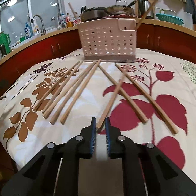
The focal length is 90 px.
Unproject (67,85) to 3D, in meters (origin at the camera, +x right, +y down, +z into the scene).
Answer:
(-0.079, -0.032, 0.224)

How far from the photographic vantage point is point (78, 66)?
0.983 feet

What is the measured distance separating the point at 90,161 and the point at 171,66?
35.3 centimetres

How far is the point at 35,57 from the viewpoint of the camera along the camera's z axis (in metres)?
0.61

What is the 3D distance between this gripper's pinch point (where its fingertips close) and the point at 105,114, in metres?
0.01

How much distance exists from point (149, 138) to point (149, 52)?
44.7 cm

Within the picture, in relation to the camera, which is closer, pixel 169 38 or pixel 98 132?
pixel 98 132

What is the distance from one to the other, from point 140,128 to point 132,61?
0.751ft

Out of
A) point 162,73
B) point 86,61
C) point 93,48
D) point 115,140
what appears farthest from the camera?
point 86,61

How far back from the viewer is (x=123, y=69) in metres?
0.23

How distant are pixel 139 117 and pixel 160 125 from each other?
0.119 ft

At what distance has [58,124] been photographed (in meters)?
0.14

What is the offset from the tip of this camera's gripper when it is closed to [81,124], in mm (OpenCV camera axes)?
(-30, 4, 5)

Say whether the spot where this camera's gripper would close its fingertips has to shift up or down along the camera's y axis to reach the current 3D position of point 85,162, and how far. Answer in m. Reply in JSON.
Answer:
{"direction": "down", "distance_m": 0.043}

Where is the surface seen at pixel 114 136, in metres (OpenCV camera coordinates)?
(0.015, 0.037, 0.083)

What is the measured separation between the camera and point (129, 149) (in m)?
0.06

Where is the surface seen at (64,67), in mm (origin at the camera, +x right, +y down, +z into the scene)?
(-123, -111, 317)

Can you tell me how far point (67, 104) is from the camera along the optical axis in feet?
0.56

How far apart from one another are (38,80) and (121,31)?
1.047 feet

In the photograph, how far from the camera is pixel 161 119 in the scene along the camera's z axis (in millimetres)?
117

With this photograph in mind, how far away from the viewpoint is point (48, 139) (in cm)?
11.9

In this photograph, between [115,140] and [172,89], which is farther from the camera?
[172,89]

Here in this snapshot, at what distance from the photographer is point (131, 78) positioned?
197mm

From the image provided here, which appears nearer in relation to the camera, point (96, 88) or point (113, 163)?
point (113, 163)

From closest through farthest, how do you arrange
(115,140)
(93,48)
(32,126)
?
(115,140) < (32,126) < (93,48)

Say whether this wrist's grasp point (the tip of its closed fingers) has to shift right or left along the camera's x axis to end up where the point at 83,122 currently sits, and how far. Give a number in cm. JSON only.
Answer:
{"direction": "left", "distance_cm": 2.8}

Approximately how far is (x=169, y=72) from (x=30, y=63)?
0.90 metres
